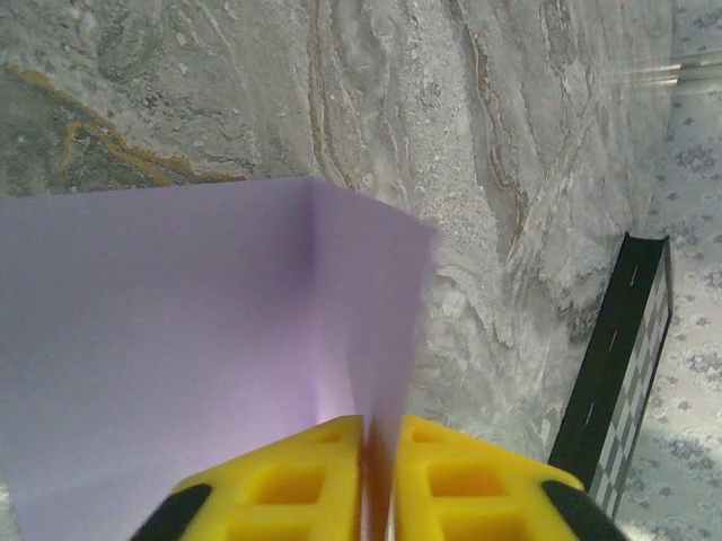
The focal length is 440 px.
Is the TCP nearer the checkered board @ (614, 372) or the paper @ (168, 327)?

the paper

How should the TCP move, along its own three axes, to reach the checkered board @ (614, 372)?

9.5 inches to the right, 8.1 inches down, 11.1 inches forward

